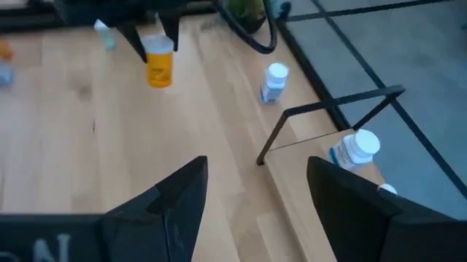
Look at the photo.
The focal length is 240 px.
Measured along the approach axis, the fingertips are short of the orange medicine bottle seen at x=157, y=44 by 247 mm.
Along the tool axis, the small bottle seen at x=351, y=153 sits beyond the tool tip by 234 mm.
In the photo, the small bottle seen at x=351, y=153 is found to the right of the gripper.
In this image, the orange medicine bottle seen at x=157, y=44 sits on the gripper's left.
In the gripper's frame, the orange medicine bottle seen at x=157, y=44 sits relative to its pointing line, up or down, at 53 mm up.
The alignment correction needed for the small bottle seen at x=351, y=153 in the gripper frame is 174 mm right and 108 mm down.
